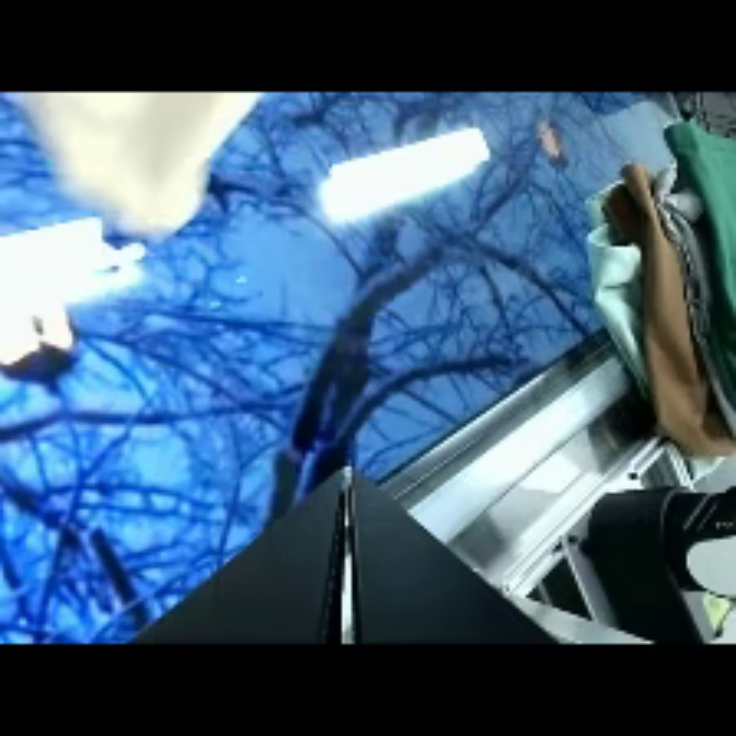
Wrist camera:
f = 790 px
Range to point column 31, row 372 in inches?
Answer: 18.4
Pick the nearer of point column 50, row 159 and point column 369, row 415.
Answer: point column 50, row 159
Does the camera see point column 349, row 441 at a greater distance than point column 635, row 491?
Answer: Nope
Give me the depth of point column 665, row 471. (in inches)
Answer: 33.0
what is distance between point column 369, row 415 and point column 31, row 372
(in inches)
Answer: 10.5
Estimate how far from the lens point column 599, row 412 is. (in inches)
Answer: 31.7
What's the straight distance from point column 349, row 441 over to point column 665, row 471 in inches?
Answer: 16.0
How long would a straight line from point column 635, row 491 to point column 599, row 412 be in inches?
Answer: 4.2
